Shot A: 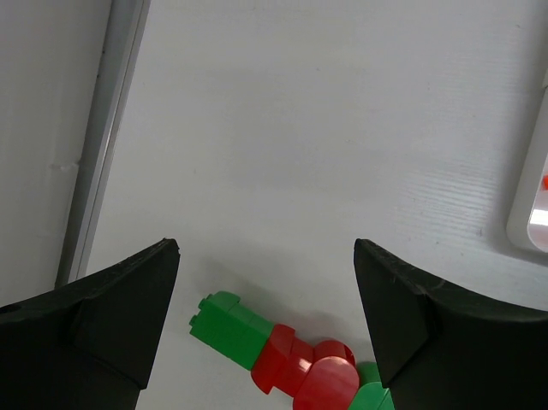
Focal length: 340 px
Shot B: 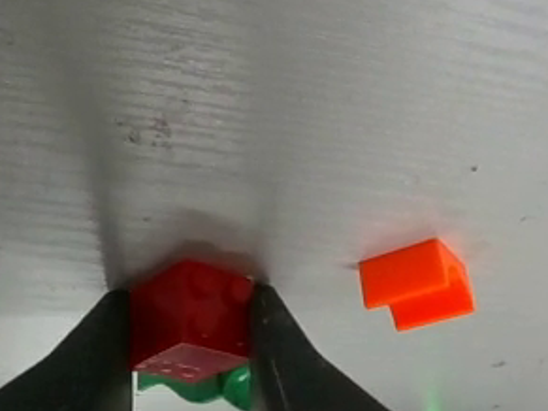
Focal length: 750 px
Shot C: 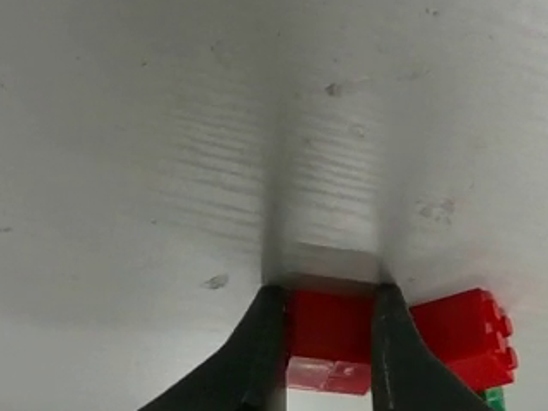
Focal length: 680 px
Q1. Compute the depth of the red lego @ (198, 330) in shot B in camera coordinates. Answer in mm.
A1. 137 mm

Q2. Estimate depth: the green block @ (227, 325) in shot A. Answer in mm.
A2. 267 mm

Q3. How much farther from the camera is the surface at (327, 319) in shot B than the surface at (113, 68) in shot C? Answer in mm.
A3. 64 mm

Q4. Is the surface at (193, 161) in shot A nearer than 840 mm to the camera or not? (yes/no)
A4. Yes

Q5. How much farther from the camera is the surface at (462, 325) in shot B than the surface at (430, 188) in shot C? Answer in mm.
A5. 57 mm

